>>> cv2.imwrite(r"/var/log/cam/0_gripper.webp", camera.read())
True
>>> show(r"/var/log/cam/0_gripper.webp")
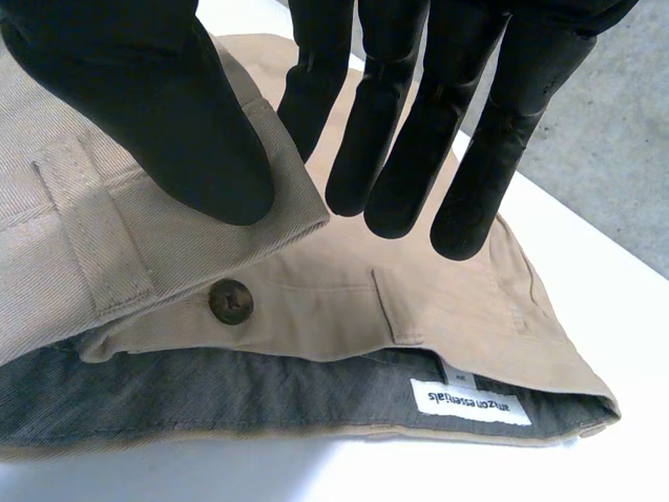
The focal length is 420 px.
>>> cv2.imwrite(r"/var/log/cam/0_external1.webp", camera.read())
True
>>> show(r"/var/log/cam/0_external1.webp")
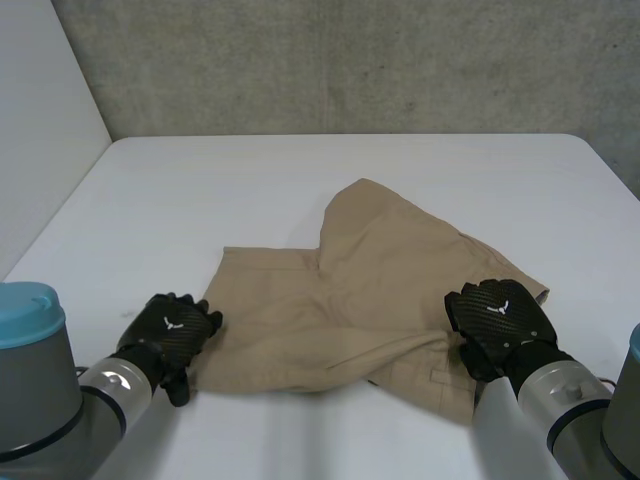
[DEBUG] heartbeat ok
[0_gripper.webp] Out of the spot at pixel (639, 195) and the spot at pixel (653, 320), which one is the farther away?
the spot at pixel (639, 195)
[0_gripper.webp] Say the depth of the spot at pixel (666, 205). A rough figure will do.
24 inches
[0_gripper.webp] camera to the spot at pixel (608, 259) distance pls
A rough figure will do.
23 inches
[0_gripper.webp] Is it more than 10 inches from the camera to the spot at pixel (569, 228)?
yes
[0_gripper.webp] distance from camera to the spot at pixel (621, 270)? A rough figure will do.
23 inches
